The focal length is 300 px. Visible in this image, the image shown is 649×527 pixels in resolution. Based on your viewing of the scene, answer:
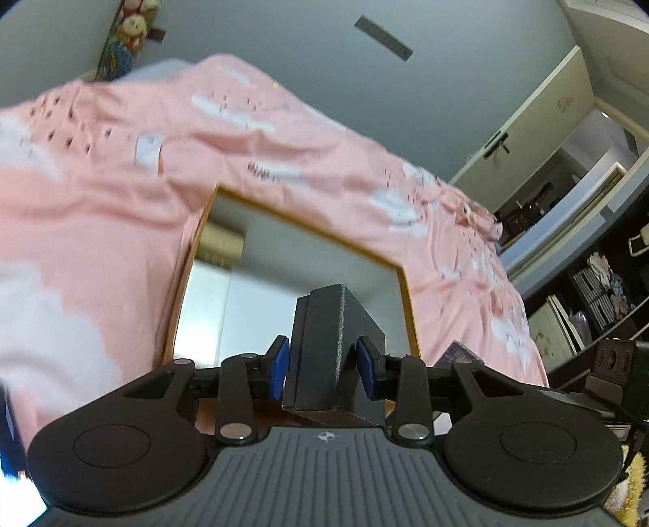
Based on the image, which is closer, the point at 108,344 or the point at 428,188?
the point at 108,344

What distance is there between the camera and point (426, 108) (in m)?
1.753

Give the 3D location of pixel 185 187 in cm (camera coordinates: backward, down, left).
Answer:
(-37.1, -11.4, 19.2)

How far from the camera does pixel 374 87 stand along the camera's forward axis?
1671 mm

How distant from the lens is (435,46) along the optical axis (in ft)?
4.759

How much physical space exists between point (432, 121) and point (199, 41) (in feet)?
5.313

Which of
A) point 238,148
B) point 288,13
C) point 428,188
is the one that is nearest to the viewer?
point 238,148

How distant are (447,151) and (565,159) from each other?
3.432 meters

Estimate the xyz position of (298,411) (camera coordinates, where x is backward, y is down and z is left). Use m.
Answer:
(-0.123, 0.062, 0.012)

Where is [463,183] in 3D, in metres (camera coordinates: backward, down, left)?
(-1.961, -0.623, -0.983)

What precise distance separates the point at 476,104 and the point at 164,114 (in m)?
2.028

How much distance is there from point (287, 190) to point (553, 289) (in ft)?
7.154

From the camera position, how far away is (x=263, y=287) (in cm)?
41.8

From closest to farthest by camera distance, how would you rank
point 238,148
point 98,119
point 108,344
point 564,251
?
point 108,344, point 98,119, point 238,148, point 564,251

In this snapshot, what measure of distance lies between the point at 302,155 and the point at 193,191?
311mm

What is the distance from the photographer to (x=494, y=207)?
223.6cm

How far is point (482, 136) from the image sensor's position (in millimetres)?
1851

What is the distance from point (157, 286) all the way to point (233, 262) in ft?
0.352

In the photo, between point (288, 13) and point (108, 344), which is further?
point (288, 13)

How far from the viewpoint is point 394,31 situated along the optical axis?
1.404 meters

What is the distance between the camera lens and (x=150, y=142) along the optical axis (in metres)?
0.368

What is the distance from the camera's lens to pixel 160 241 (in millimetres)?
303

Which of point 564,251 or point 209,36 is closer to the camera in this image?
point 209,36
